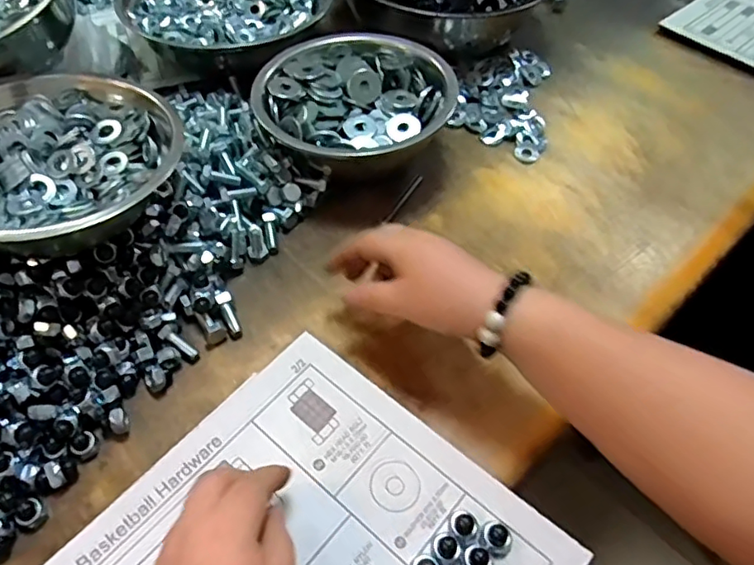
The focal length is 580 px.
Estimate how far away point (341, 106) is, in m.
0.499
